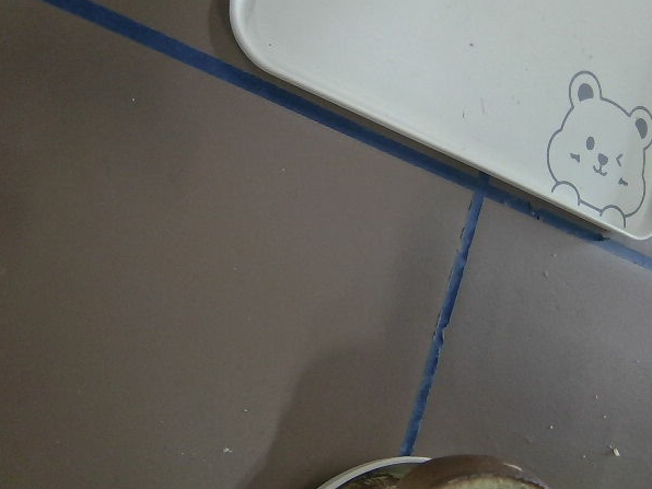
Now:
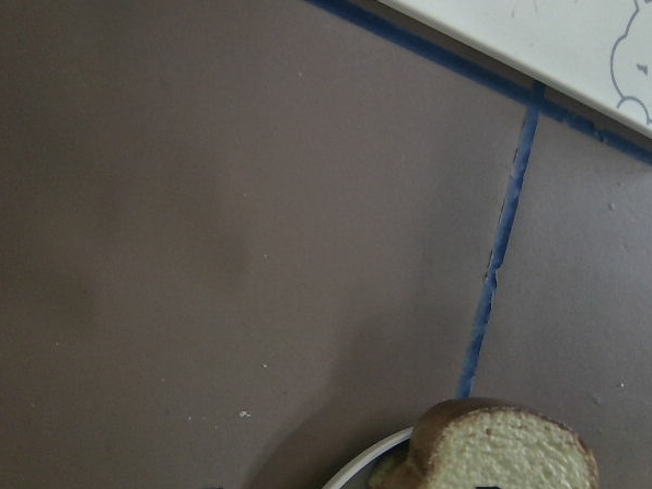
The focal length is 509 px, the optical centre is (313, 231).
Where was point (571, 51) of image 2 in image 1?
[513, 145]
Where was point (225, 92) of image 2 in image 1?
[221, 185]
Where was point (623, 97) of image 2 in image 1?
[557, 182]
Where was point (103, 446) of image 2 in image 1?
[108, 476]
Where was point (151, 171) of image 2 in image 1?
[158, 250]
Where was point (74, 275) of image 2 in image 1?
[92, 335]
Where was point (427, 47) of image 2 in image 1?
[389, 145]
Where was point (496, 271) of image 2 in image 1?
[442, 330]
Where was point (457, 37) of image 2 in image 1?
[415, 137]
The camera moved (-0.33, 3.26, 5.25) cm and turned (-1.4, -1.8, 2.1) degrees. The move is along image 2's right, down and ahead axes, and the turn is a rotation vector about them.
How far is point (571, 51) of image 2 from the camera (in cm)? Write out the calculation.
Match in image 1: (513, 145)
Lens distortion: small
With the camera's turn undone = (513, 145) rotated by (1.4, 1.8, -2.1) degrees = (529, 123)
Parallax in y = 123 - 51 = 72 px
Pixels from centre = 123 - 231 = -108 px
Depth = (focal length × move down - pixels from centre × move ahead) / parallax = (509 × 3.26 - (-108) × 5.25) / 72 = (1659.34 - (-567)) / 72 = 2226.34 / 72 = 30.9 cm
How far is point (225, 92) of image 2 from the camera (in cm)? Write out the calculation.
Match in image 1: (221, 185)
Lens distortion: small
With the camera's turn undone = (221, 185) rotated by (1.4, 1.8, -2.1) degrees = (235, 176)
Parallax in y = 176 - 92 = 84 px
Pixels from centre = 176 - 231 = -55 px
Depth = (focal length × move down - pixels from centre × move ahead) / parallax = (509 × 3.26 - (-55) × 5.25) / 84 = (1659.34 - (-288.75)) / 84 = 1948.09 / 84 = 23.2 cm
